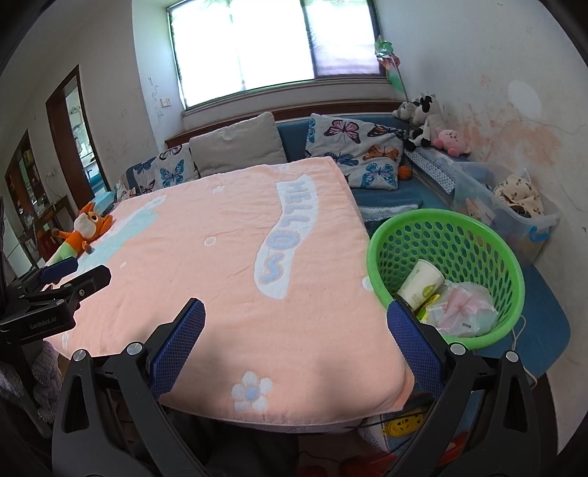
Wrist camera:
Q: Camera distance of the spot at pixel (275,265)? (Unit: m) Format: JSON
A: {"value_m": 0.333}
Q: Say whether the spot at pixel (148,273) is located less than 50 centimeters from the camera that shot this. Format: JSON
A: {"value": true}
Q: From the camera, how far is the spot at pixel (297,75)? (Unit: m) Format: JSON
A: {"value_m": 1.760}
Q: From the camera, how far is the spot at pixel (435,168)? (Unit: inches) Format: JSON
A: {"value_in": 37.7}
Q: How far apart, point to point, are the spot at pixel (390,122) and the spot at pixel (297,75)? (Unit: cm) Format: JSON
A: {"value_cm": 112.5}
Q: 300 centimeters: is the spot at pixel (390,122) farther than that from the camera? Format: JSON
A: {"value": false}
